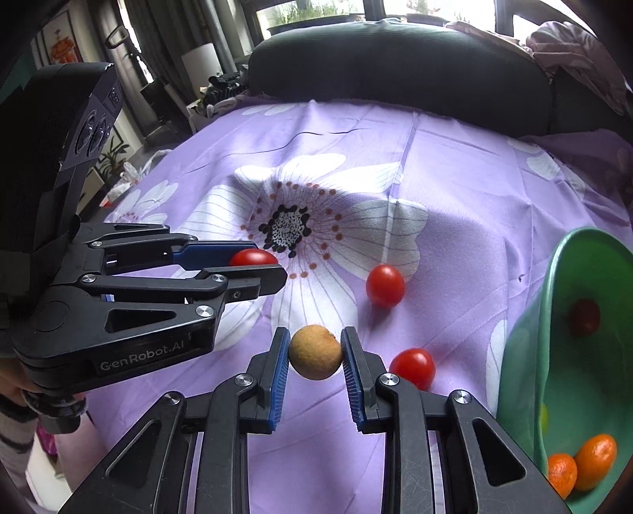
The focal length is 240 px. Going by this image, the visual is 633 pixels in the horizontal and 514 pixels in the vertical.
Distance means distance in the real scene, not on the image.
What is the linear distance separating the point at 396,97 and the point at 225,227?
43.2 cm

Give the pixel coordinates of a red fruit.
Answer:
(584, 316)

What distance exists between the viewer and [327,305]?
177mm

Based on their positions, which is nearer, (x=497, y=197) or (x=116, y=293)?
(x=116, y=293)

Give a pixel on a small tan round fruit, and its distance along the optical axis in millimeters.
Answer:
(315, 352), 104 millimeters

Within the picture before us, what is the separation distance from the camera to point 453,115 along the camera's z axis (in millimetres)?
346

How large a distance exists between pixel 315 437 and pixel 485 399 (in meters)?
0.099

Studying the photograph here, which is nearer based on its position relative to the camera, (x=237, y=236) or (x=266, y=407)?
(x=266, y=407)

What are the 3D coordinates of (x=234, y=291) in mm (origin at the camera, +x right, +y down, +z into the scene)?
(-38, 9, 112)

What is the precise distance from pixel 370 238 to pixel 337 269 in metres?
0.035

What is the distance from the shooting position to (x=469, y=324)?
12.6cm

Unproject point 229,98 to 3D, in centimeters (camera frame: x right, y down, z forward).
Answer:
(-23.9, -48.7, 52.9)

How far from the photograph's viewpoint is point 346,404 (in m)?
0.131

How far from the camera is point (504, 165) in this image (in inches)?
9.23

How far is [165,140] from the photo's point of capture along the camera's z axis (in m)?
1.627

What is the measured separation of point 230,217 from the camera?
233mm

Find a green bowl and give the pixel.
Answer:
(554,316)

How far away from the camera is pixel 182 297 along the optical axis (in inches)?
3.47

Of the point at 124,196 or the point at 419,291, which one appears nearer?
the point at 419,291

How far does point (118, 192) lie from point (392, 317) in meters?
0.966
